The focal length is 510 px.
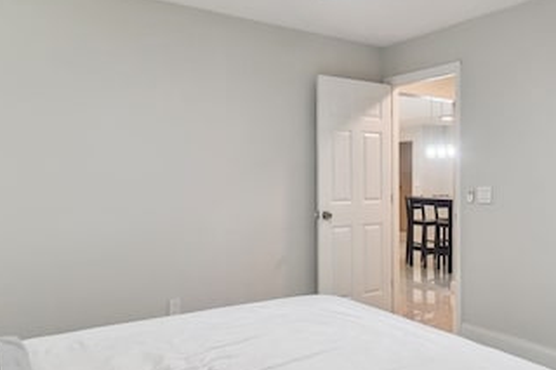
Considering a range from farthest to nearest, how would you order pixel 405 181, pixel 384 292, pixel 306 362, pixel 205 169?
pixel 405 181 → pixel 384 292 → pixel 205 169 → pixel 306 362

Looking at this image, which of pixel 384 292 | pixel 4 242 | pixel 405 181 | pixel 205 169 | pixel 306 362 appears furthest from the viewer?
pixel 405 181

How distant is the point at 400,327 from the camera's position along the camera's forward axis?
6.83ft

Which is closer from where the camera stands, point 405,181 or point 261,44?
point 261,44

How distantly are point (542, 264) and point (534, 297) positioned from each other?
0.24m

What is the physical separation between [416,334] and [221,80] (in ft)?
8.02

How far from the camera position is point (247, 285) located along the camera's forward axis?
388cm

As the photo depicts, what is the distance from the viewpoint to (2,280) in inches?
124

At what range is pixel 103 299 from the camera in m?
3.41

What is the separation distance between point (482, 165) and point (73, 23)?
114 inches

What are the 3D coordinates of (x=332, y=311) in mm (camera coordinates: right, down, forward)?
(267, 587, 2375)

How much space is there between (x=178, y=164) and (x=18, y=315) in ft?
4.17

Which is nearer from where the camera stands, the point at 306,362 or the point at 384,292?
the point at 306,362

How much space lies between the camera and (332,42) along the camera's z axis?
4285mm

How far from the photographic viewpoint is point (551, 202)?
10.2ft

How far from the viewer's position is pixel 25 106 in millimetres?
3183

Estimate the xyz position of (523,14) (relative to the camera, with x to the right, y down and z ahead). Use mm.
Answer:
(1700, -1178, 3265)

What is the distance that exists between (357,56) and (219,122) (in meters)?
1.47

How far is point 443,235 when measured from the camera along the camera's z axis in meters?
7.01

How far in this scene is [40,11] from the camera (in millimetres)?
3207

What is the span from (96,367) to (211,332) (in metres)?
0.47

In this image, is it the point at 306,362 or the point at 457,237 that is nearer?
the point at 306,362

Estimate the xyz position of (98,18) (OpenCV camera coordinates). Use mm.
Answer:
(-1104, -1056, 3364)
